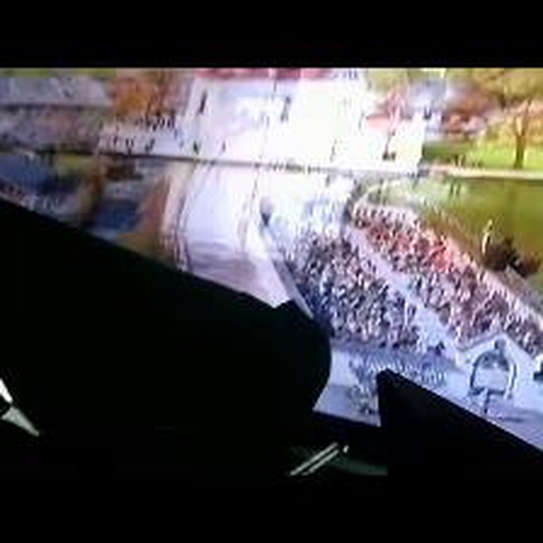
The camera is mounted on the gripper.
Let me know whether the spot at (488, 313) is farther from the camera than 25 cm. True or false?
true
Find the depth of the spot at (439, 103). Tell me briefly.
Looks like 47.0 cm.
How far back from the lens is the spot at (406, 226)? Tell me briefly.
It's 47.7 cm away.
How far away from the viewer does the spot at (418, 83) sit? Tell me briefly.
Looks like 47.7 cm.
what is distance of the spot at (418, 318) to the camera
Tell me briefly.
About 47.0 cm.
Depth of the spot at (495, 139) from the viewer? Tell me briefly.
Its depth is about 45.6 cm.
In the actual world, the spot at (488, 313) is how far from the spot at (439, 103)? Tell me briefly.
Estimated: 18.2 cm.
